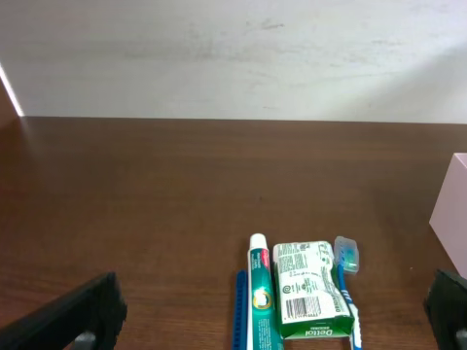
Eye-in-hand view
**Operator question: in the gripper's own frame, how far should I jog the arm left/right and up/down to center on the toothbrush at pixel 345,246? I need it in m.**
In gripper coordinates, pointing the fingers straight at the toothbrush at pixel 345,246 calls for a shift of 0.069 m right and 0.133 m down.

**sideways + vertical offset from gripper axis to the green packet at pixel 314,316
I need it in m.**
The in-plane displacement from the gripper axis to the green packet at pixel 314,316 amounts to 0.028 m right and 0.124 m down.

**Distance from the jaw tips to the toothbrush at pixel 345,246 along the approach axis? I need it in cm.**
The toothbrush at pixel 345,246 lies ahead of the gripper tips, along the gripper axis, by 18.6 cm.

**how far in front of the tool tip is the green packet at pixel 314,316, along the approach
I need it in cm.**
In the gripper's forward direction, the gap from the tips to the green packet at pixel 314,316 measures 9.3 cm.

